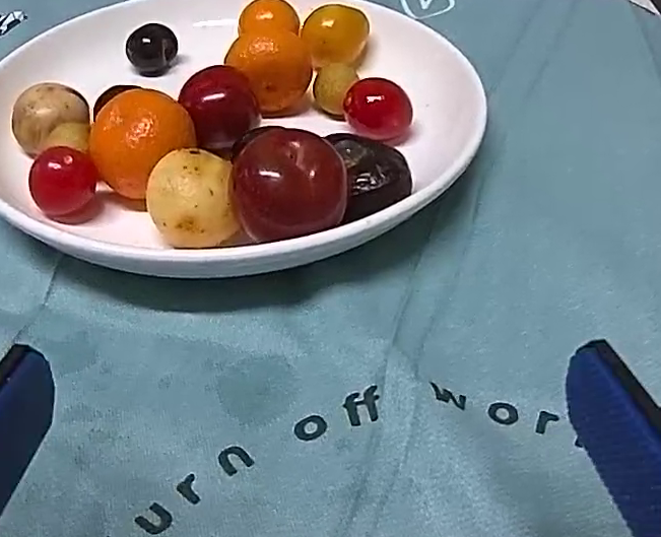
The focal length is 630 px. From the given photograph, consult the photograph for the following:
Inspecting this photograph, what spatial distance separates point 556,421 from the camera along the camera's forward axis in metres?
0.187

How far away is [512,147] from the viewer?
29.2 centimetres

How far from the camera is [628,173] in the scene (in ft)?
0.866

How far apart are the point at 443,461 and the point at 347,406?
0.036 meters

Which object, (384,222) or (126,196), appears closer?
(384,222)

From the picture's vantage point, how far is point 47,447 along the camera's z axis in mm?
179

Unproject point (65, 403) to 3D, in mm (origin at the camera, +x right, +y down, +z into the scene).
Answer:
(-87, 47, 192)

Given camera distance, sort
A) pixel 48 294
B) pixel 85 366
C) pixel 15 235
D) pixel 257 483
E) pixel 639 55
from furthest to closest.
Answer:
pixel 639 55, pixel 15 235, pixel 48 294, pixel 85 366, pixel 257 483

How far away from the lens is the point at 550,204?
260 mm

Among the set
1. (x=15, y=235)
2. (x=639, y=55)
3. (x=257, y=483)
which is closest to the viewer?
(x=257, y=483)

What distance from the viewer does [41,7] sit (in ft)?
1.400

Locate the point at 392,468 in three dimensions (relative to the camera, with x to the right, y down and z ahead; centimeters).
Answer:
(1.8, 6.0, 18.0)

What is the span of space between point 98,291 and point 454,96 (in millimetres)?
191

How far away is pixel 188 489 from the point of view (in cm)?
17.3

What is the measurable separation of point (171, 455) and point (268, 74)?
0.191 metres

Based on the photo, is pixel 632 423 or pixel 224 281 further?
pixel 224 281

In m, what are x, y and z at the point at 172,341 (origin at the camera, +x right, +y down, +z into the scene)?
(-0.056, 0.027, 0.216)

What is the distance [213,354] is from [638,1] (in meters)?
0.417

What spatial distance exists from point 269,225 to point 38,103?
145mm

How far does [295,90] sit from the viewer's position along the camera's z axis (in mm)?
303

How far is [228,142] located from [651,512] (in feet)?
0.765

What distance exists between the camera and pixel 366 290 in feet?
0.756

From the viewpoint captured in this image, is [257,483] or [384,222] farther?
[384,222]
